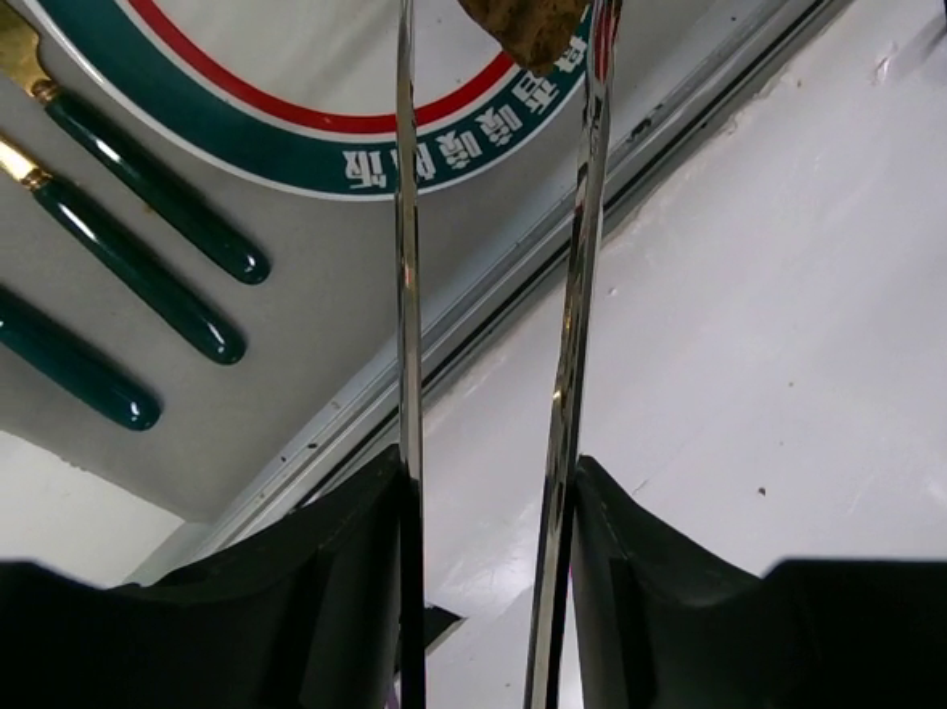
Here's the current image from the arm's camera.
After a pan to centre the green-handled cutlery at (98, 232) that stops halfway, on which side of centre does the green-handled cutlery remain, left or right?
left

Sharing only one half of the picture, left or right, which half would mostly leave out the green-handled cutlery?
right

